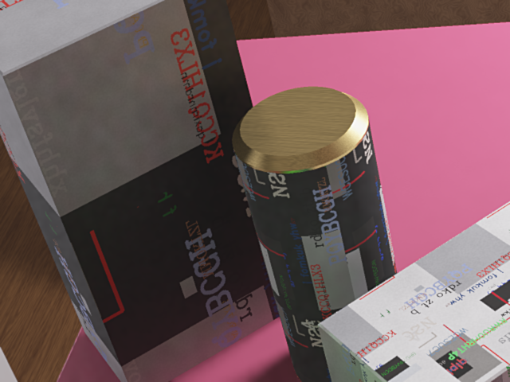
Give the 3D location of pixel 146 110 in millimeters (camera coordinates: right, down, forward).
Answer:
(-43, -32, 456)

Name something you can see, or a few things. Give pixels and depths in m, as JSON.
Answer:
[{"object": "can", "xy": [314, 210], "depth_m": 0.430}]

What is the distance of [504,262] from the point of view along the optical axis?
431mm

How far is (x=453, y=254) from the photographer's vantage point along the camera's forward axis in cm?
44.1

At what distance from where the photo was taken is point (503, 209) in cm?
45.5

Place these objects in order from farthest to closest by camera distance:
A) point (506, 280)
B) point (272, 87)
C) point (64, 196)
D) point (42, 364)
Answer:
point (42, 364), point (272, 87), point (64, 196), point (506, 280)

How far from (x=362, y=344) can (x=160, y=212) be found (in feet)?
0.375

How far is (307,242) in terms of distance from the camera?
44.0cm

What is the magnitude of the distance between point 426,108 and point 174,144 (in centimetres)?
23.0

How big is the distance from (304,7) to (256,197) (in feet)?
3.295

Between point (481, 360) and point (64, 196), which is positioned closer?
point (481, 360)

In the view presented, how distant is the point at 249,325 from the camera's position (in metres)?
0.540

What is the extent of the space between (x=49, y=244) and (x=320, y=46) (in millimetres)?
276

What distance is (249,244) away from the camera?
20.35 inches

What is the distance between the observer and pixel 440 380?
39.3 centimetres

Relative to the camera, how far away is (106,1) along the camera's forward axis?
1.460 feet

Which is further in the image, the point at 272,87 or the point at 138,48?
the point at 272,87

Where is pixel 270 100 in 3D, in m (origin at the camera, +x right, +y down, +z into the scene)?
(0.006, -0.036, 0.451)
